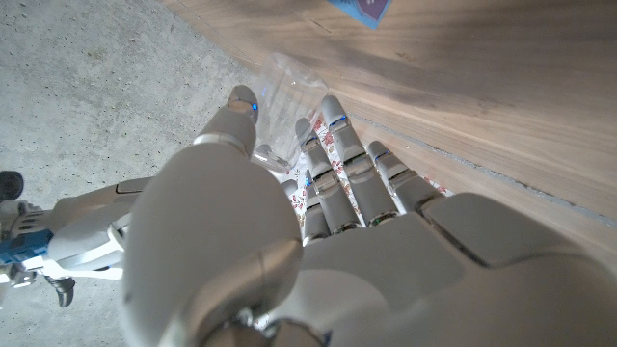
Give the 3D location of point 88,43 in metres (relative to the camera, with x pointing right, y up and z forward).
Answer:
(-0.502, 0.290, 0.500)

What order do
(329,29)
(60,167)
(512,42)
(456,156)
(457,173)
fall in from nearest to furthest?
(512,42), (329,29), (456,156), (457,173), (60,167)

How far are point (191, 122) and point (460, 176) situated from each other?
28.54 inches

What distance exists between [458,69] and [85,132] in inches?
31.50

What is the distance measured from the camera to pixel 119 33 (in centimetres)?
52.1

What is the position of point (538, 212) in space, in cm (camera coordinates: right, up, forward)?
(27.4, -3.6, 25.0)

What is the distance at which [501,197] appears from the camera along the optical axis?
11.13 inches

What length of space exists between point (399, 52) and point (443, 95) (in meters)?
0.044

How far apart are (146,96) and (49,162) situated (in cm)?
27.9

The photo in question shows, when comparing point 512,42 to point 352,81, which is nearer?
point 512,42

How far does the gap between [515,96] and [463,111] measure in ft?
0.136

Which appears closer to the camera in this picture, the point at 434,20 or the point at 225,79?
the point at 434,20

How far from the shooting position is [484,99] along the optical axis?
0.409ft

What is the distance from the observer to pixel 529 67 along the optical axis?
89 millimetres

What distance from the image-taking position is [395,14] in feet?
0.351

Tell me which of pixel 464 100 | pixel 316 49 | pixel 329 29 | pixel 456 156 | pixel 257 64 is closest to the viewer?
pixel 464 100

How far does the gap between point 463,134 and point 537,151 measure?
1.92 inches

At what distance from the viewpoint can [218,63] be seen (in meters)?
0.665

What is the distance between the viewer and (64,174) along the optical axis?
58.1cm

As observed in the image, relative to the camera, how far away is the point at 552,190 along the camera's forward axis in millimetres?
177

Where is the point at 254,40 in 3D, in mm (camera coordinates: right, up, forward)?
(-73, 188, 315)

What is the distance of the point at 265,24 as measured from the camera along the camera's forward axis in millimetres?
230

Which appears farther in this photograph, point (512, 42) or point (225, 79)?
point (225, 79)
